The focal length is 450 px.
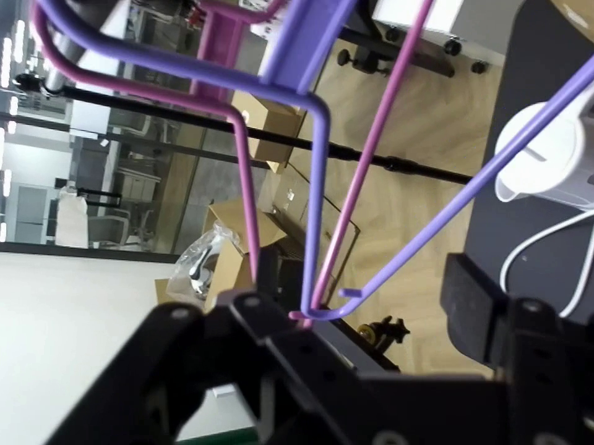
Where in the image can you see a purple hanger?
[317, 173]

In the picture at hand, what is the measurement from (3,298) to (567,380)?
3.628 metres

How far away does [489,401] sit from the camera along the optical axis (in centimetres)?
9.1

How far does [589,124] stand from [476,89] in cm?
144.2

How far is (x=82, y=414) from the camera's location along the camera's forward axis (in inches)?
3.16

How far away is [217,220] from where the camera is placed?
310.4cm

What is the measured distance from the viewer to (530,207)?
2.652 feet

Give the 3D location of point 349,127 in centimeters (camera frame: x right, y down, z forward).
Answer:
(31.5, -57.1, 274.7)

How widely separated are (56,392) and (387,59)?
254.9 cm

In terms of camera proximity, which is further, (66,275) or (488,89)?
(66,275)

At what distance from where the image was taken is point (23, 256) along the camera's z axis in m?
3.542

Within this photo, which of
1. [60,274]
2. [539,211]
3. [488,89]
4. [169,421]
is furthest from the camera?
[60,274]

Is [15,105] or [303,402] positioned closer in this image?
[303,402]

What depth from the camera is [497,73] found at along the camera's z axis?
182.0cm

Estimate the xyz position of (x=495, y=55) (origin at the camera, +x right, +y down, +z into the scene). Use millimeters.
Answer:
(661, -556, 1543)

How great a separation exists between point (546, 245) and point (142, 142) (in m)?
3.746

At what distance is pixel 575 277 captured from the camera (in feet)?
2.398

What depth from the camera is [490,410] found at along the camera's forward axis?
0.088 meters

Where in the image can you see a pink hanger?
(247, 185)
